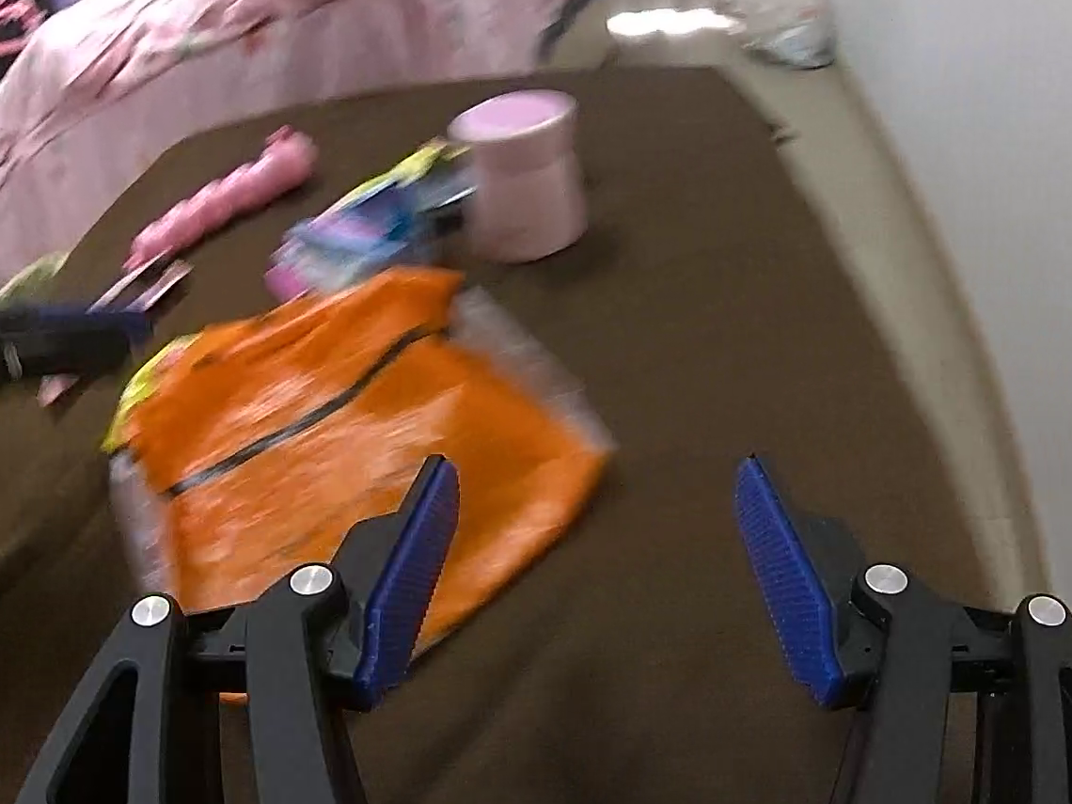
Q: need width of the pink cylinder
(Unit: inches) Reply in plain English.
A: Edge to edge, the pink cylinder spans 1.9 in.
